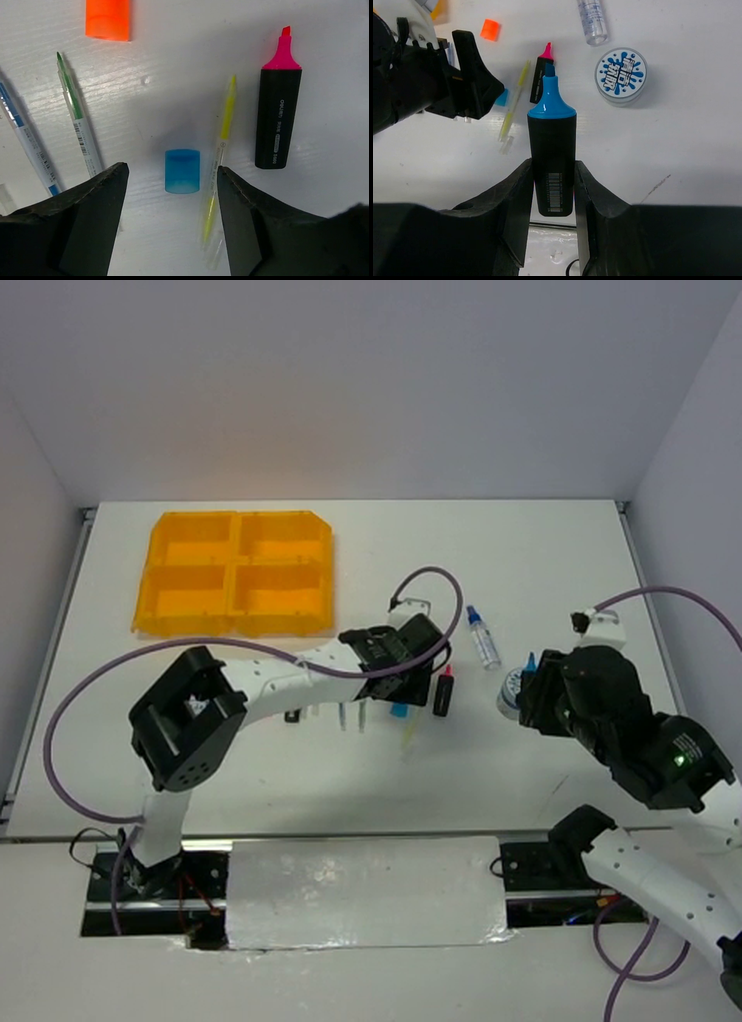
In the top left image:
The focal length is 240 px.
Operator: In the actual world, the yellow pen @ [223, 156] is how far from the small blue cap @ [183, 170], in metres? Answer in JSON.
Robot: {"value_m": 0.034}
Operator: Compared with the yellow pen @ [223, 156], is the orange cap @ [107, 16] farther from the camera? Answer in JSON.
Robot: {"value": false}
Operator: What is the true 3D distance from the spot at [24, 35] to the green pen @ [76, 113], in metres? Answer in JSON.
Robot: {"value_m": 0.060}
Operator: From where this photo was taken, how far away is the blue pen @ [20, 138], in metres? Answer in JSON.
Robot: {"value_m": 0.170}
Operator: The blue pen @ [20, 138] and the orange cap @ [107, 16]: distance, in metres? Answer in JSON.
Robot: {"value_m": 0.105}
